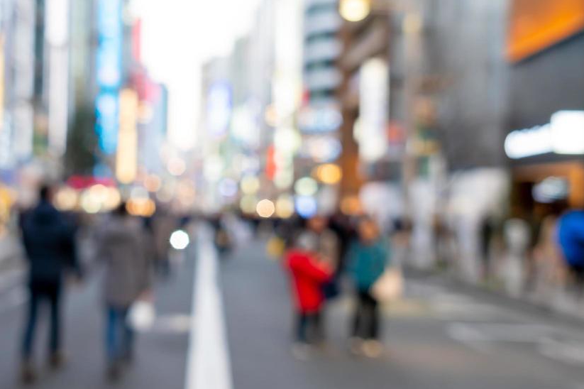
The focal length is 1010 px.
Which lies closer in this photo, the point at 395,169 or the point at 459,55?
the point at 459,55

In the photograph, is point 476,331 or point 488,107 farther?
point 488,107

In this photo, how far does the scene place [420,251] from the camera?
4036 centimetres

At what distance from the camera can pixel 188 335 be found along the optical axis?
13487 millimetres

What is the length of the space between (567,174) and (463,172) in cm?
971

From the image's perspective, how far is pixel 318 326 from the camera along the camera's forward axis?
12805 mm

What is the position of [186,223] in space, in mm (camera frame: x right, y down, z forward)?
(-756, 207, 7217)

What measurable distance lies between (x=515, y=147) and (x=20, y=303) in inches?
925

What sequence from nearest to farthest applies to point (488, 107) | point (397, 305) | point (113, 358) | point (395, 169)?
point (113, 358) < point (397, 305) < point (488, 107) < point (395, 169)

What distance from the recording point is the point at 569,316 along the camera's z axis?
1713cm

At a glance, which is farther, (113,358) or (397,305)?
(397,305)

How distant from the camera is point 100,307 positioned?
16.9 meters

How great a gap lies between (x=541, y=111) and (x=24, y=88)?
44508mm

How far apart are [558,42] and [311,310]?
75.2 feet

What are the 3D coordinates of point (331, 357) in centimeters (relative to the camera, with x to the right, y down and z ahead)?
(45, 189, 1175)

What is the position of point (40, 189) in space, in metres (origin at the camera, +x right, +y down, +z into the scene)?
(-2.32, -0.04, 9.11)

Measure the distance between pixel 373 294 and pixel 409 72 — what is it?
2214 centimetres

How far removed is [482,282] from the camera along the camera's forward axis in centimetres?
2416

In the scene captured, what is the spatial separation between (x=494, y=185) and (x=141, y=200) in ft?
103

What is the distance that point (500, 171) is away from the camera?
39.5 metres

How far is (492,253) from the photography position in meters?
24.6

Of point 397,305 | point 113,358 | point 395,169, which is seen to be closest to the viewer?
point 113,358

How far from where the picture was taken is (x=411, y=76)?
33.2 metres
